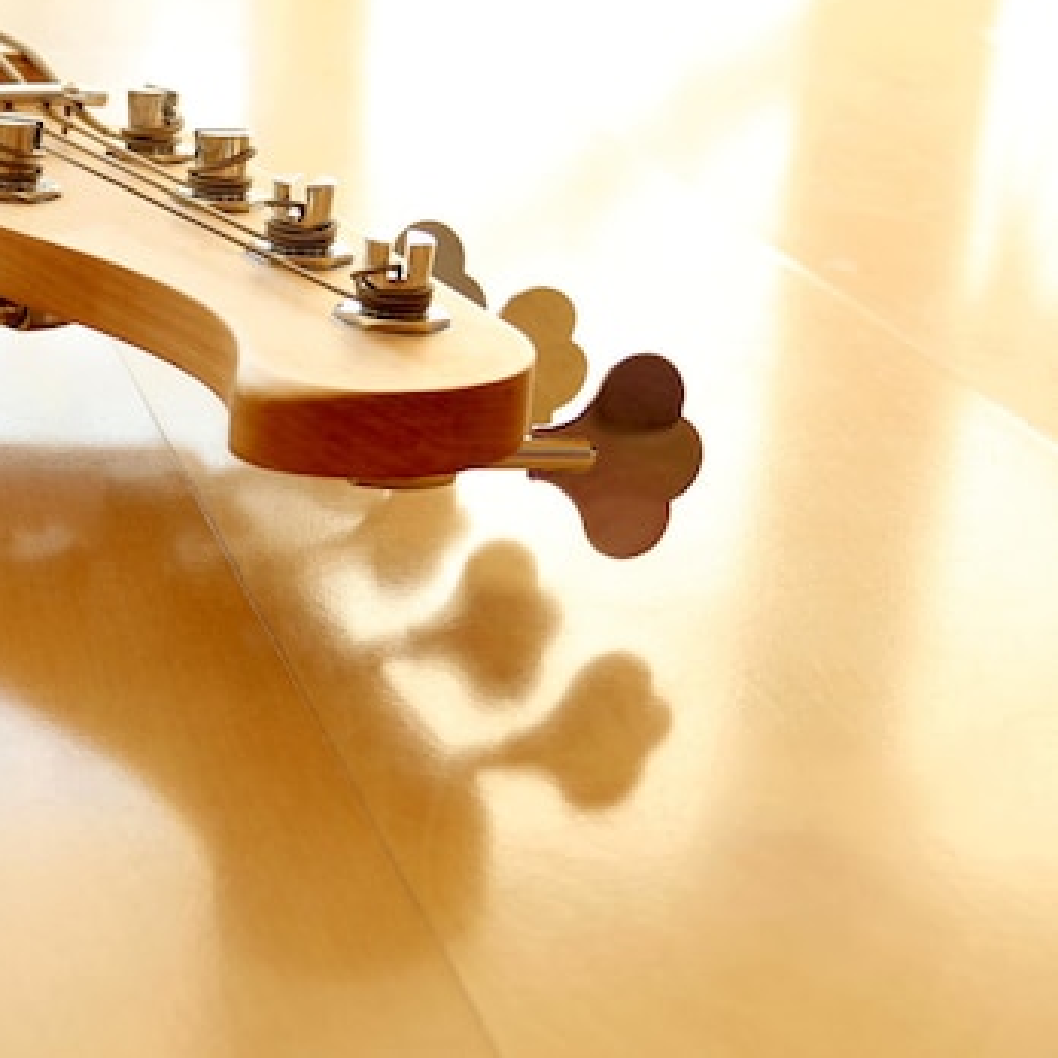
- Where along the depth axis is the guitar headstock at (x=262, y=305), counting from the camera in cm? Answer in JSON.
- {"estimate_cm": 60.1}
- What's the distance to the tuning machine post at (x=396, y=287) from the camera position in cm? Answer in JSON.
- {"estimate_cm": 58.9}
